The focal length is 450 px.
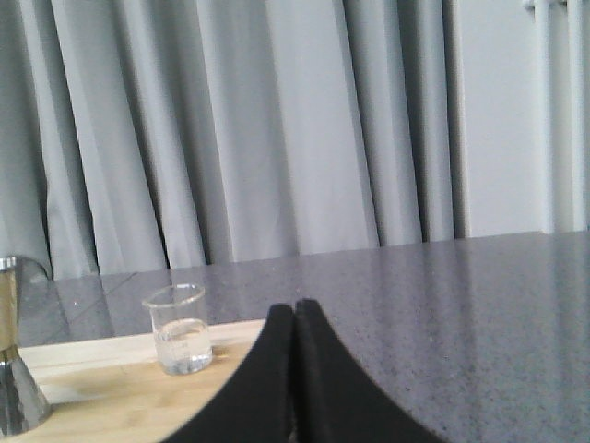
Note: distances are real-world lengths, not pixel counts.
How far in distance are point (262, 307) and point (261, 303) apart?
1.5cm

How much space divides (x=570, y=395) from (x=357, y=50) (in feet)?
1.85

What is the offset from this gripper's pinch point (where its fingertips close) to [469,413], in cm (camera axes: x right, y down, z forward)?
(11.4, 10.3, 18.9)

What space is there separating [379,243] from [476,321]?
0.33 metres

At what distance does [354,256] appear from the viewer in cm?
72.2

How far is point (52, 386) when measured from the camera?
0.38m

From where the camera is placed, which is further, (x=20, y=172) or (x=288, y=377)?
(x=20, y=172)

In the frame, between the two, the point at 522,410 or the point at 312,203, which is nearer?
the point at 522,410

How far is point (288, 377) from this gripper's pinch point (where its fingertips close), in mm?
37

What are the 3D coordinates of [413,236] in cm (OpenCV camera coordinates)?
(19.2, 4.2, 75.6)

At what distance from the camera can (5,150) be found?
2.450 ft

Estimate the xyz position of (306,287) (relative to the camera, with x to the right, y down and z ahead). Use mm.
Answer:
(11, 100, 599)

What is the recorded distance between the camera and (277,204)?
76.5cm

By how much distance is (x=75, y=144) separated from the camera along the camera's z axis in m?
0.76

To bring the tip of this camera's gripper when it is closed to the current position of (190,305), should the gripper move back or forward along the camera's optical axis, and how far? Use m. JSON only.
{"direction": "forward", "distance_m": 0.248}

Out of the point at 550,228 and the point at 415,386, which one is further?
the point at 550,228

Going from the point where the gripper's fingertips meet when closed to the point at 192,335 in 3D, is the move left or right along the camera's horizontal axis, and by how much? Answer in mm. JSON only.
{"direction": "left", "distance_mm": 87}

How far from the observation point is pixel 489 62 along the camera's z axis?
69.6 cm

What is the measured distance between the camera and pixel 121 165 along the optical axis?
747 mm

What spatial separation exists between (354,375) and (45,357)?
0.45 m

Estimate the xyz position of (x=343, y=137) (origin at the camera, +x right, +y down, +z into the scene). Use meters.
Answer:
(0.072, -0.119, 0.725)

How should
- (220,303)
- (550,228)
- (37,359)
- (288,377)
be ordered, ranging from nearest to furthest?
1. (288,377)
2. (37,359)
3. (220,303)
4. (550,228)

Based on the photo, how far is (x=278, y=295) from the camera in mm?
580

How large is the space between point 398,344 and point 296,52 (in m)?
0.50

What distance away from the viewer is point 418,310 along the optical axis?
0.48 metres

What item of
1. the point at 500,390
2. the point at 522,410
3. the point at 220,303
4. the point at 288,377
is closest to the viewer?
the point at 288,377

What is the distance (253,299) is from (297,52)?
0.40m
